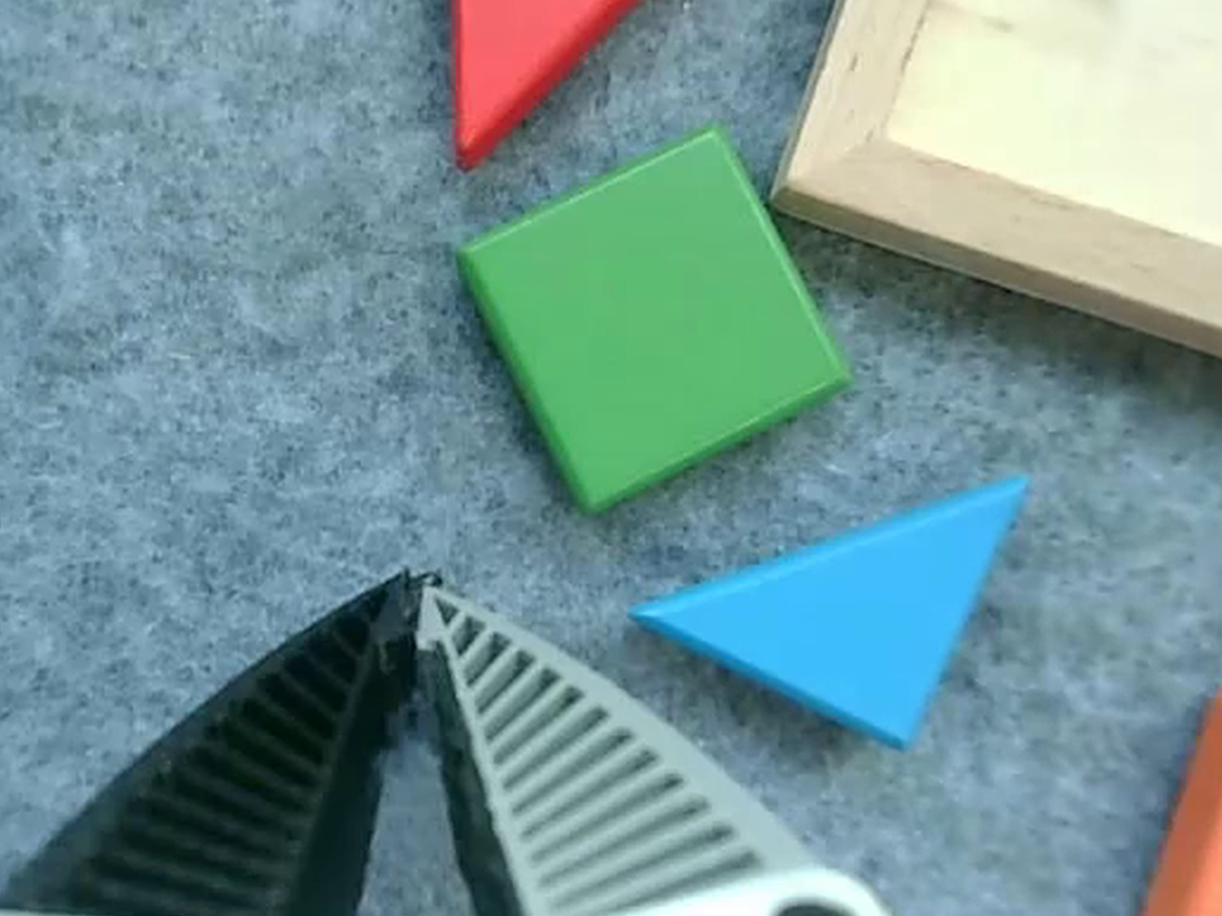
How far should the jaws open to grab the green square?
~3.5 centimeters.
